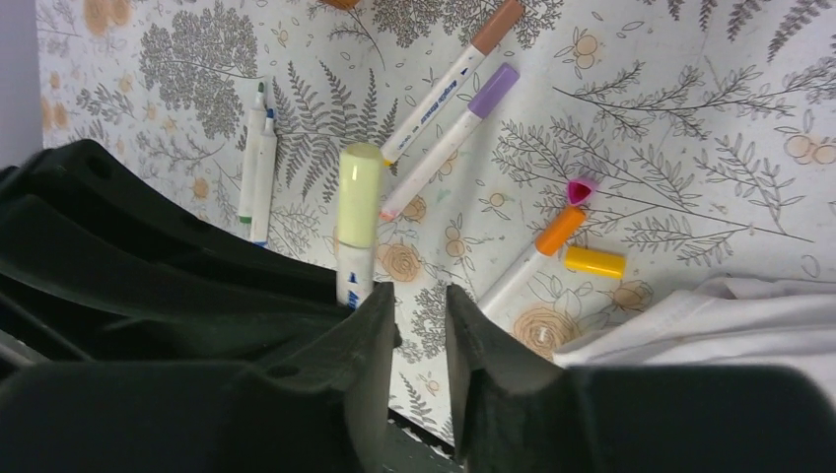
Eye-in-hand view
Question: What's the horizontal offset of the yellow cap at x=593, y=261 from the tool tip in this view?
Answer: right: 9.2 cm

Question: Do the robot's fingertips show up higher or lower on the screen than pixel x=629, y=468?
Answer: higher

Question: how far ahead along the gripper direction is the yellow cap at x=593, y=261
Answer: 5.5 cm

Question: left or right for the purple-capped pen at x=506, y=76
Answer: right

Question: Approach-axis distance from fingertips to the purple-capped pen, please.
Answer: 13.6 cm

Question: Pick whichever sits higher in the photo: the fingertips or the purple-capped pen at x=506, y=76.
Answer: the purple-capped pen at x=506, y=76

